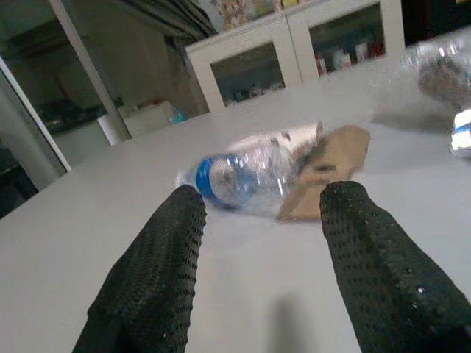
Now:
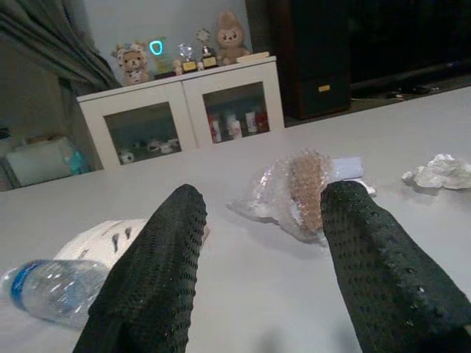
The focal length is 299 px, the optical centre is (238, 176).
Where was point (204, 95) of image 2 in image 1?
[310, 29]
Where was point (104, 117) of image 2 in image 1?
[211, 65]
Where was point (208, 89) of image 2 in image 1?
[315, 20]
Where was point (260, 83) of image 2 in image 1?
[377, 6]
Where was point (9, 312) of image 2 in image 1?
hidden
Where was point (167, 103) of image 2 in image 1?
[271, 43]
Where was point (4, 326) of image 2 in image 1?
hidden
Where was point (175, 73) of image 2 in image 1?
[275, 12]
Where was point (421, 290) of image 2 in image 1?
on the gripper
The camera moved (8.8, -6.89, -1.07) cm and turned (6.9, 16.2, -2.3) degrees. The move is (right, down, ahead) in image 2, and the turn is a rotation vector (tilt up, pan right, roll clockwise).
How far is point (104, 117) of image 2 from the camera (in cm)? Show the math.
Same point in image 1: (211, 65)
Lens distortion: small
With the camera's turn undone = (211, 65) rotated by (-6.9, -16.2, 2.3) degrees = (128, 96)
Shift in x = 128 - 104 = 24 px
Pixels from centre = 128 - 238 = -110 px
Depth = (focal length * move right - pixels from centre * move ahead) / shift = (299 * 8.8 - (-110) * (-1.07)) / 24 = (2631.2 - 117.7) / 24 = 2513.5 / 24 = 104.7 cm
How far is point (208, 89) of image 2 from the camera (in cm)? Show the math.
Same point in image 1: (315, 20)
Lens distortion: small
With the camera's turn undone = (315, 20) rotated by (-6.9, -16.2, 2.3) degrees = (232, 69)
Shift in x = 232 - 208 = 24 px
Pixels from centre = 232 - 238 = -6 px
Depth = (focal length * move right - pixels from centre * move ahead) / shift = (299 * 8.8 - (-6) * (-1.07)) / 24 = (2631.2 - 6.42) / 24 = 2624.78 / 24 = 109.4 cm
